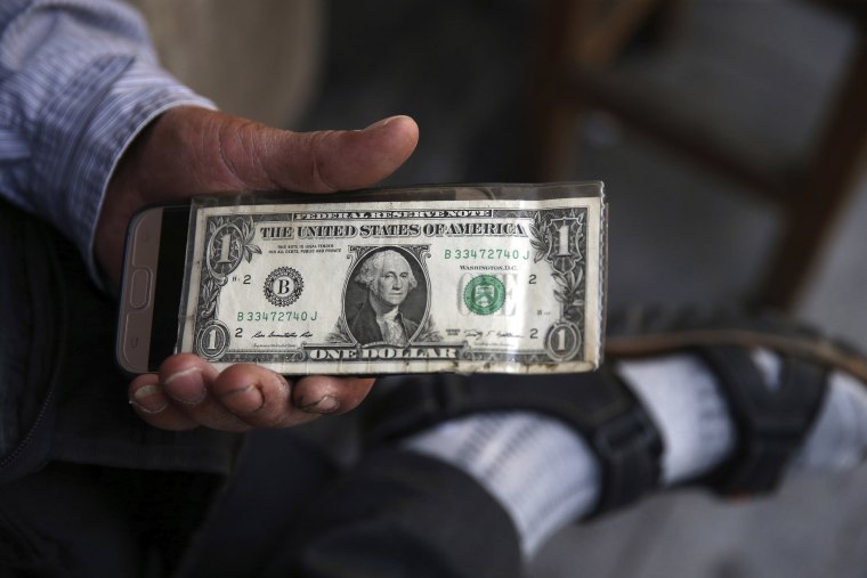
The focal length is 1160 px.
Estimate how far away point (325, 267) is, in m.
0.437
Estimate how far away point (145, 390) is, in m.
0.409
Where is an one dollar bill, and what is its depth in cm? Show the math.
Pixel: (400, 282)
Opposite edges: (185, 285), (602, 275)
Size in the image = √((602 - 185)² + (285 - 275)²) = 417 px
Real size ≈ 15.5 cm
Depth = focal length × real size / size in the image = 1160 × 15.5 / 417 = 43.1 cm
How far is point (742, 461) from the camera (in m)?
0.603
